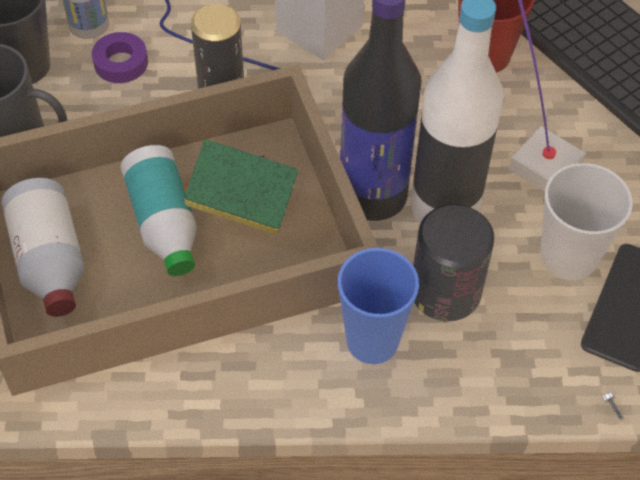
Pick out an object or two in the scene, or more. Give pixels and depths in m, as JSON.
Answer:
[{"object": "sponge", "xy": [240, 186], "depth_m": 1.216}, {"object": "can", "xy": [217, 45], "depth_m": 1.271}]

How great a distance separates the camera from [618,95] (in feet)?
4.516

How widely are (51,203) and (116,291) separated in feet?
0.366

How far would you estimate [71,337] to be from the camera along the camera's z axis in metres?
1.128

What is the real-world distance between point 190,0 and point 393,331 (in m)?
0.558

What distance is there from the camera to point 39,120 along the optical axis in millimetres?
1321

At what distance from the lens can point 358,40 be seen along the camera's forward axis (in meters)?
1.443

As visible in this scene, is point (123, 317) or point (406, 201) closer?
point (123, 317)

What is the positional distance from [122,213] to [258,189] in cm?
17.1

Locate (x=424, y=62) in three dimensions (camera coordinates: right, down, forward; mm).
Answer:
(124, -210, 1424)

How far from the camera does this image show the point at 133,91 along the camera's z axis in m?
1.395

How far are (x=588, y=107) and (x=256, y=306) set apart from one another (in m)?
0.475

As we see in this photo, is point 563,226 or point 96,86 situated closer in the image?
point 563,226

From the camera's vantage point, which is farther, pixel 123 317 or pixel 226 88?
pixel 226 88

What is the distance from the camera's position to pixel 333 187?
4.117 ft

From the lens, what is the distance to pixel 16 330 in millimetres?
1214

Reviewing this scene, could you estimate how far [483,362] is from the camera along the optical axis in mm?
1203

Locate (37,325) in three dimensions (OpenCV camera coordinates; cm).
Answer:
(-28.6, 8.7, 121.8)
